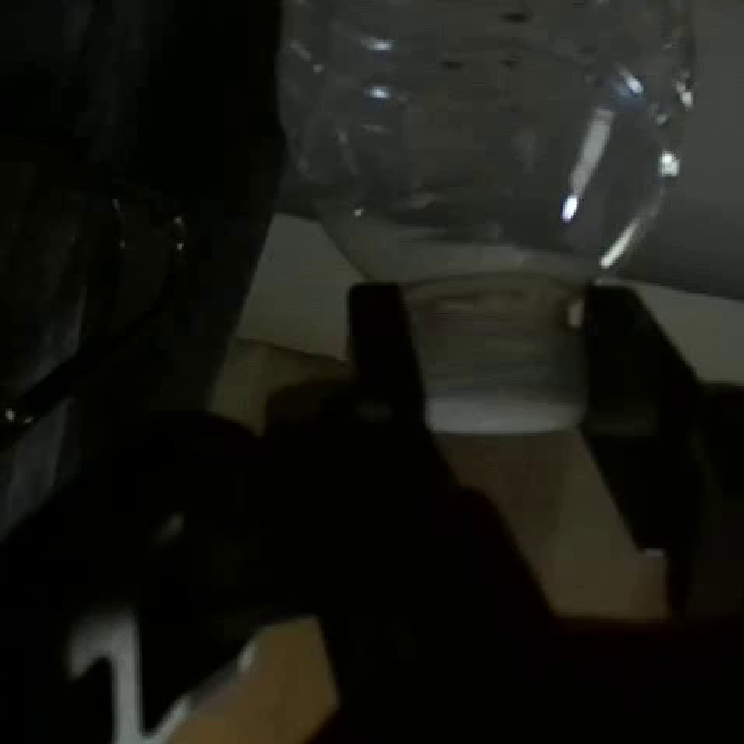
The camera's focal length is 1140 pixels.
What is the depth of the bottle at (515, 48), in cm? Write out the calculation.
Real size ~ 5.8 cm
Opposite edges: (282, 48), (688, 48)
Size in the image = 688 - 282 = 406 px
Distance from the camera = focal length * real size / size in the image = 1140 * 5.8 / 406 = 16.3 cm
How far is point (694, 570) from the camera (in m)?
0.125
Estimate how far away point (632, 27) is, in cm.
15.7
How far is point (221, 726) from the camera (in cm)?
76.9
